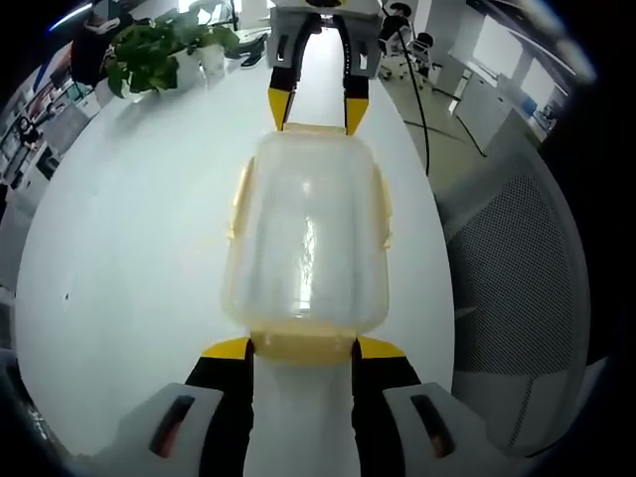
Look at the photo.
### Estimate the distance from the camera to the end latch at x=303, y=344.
10.6cm

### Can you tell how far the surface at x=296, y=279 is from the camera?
16.9cm

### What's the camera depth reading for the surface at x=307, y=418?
14.9cm

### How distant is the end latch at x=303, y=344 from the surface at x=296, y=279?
6.8cm

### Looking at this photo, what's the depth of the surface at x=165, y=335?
17.1cm

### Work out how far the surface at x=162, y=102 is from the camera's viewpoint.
37.1cm

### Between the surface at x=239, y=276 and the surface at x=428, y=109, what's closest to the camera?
the surface at x=239, y=276

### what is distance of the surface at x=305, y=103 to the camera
34.4cm

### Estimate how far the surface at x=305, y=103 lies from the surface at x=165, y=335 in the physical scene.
43.1cm

